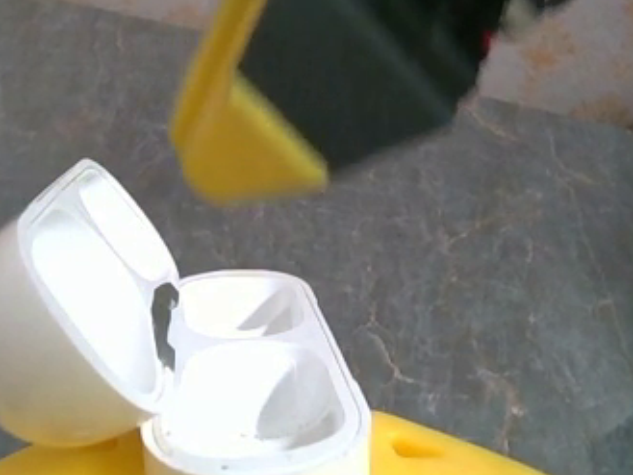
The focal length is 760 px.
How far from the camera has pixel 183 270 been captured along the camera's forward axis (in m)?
0.480

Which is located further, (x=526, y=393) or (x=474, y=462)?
(x=526, y=393)

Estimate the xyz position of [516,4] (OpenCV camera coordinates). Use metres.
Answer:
(0.050, -0.058, 0.189)

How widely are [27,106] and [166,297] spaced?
56.7cm

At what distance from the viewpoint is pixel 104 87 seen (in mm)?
630

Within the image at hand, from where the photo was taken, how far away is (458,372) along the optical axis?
44.7 centimetres

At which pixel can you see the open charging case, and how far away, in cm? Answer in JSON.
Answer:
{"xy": [254, 420], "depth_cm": 7.0}

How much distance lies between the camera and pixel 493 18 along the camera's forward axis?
19.2cm

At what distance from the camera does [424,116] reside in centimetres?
18.5

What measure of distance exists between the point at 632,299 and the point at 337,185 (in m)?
0.209

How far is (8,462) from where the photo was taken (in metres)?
0.072

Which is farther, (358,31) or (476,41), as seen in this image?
(476,41)

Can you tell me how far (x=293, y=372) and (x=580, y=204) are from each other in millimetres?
545

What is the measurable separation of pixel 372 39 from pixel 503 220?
15.71 inches

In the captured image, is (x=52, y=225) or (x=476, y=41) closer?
(x=52, y=225)

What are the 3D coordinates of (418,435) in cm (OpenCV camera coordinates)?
(1.1, 2.1, 8.3)

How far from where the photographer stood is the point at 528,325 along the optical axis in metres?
0.480

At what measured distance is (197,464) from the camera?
0.209ft
